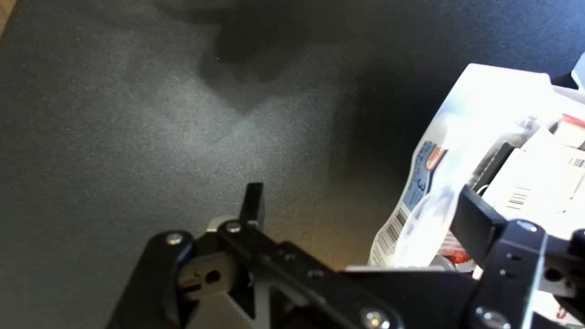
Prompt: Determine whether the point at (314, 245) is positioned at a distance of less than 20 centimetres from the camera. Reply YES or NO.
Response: NO.

